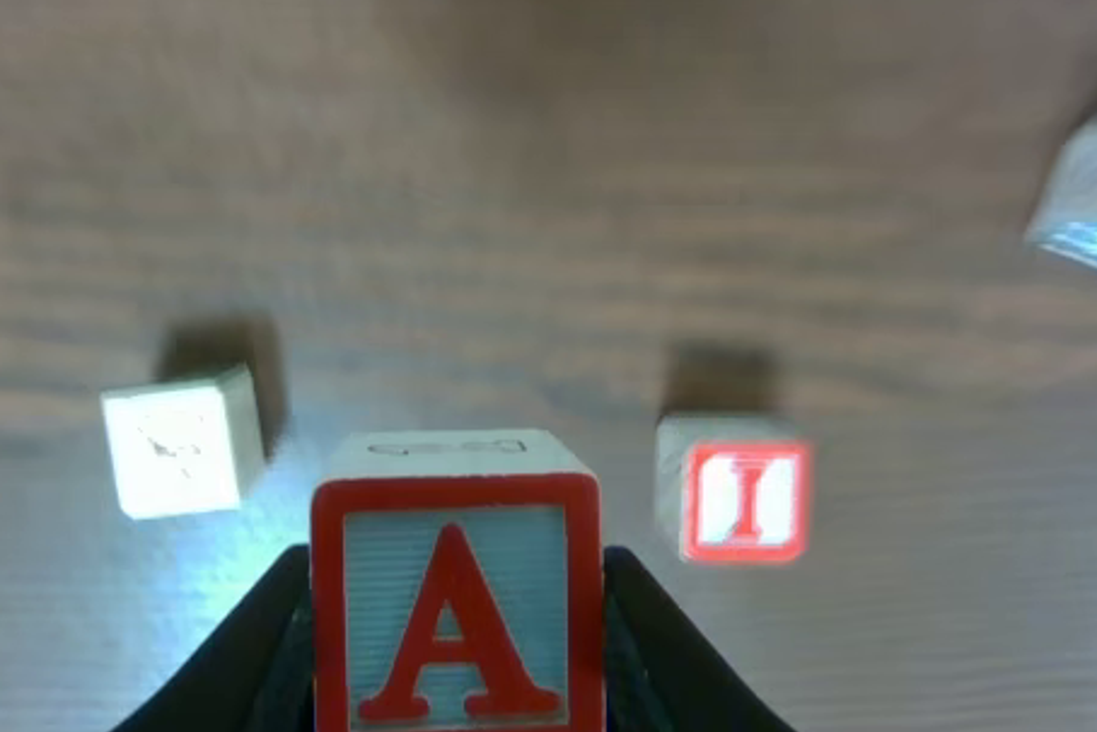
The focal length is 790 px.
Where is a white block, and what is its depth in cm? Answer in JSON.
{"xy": [184, 450], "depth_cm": 19.5}
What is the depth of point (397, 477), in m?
0.078
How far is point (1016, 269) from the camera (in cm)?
22.0
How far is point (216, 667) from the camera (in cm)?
6.4
